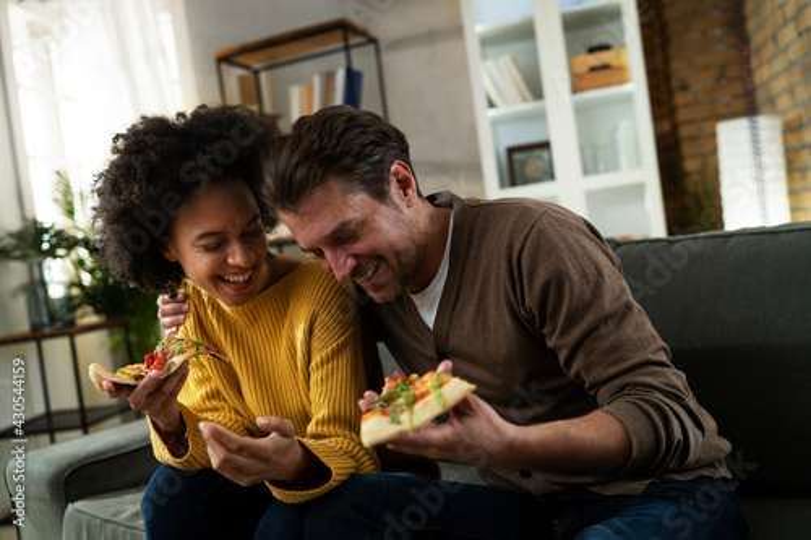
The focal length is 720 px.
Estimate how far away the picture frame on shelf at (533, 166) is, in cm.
358.2
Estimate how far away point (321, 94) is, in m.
3.78
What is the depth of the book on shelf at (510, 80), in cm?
357.0
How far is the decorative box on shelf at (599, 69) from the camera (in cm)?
344.9
